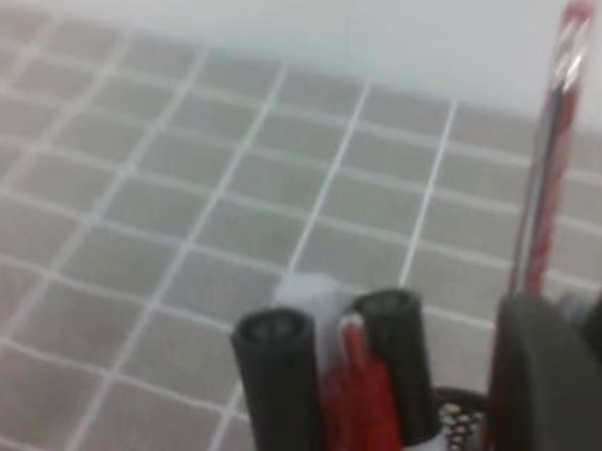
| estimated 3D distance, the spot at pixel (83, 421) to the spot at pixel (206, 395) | 1.9in |
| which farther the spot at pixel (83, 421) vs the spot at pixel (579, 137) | the spot at pixel (579, 137) |
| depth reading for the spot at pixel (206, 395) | 13.5in |
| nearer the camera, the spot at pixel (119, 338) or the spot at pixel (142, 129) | the spot at pixel (119, 338) |
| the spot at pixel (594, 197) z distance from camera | 17.3in |
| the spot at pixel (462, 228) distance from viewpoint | 16.5in |
